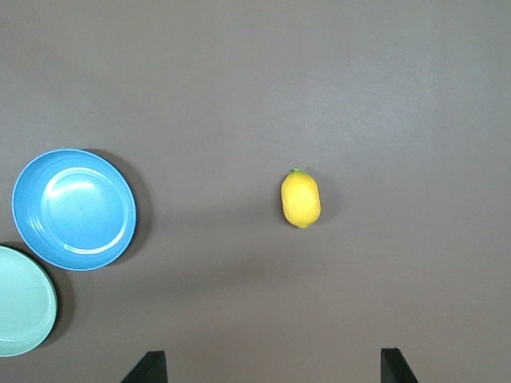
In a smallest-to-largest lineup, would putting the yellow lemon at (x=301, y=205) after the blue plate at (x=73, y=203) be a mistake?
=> Yes
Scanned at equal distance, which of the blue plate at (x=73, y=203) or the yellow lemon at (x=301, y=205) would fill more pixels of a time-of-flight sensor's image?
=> The blue plate
